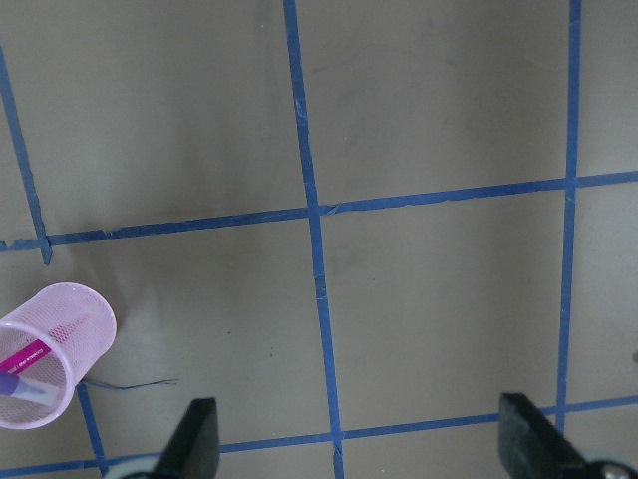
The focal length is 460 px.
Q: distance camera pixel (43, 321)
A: ~35.9 cm
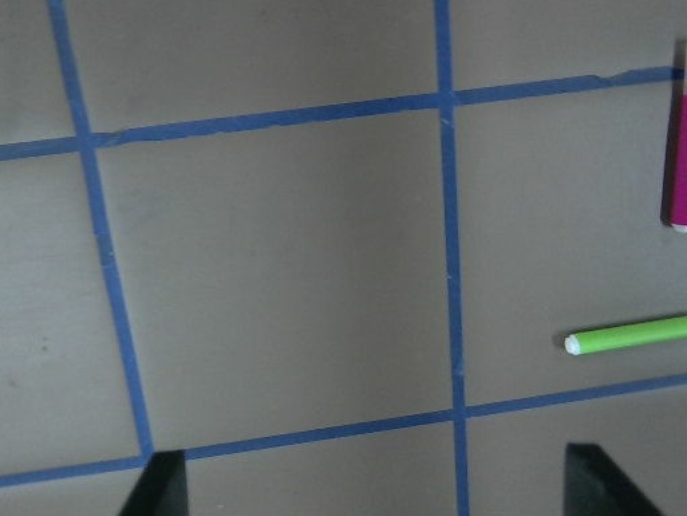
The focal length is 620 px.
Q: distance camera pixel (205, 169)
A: ~41.0 cm
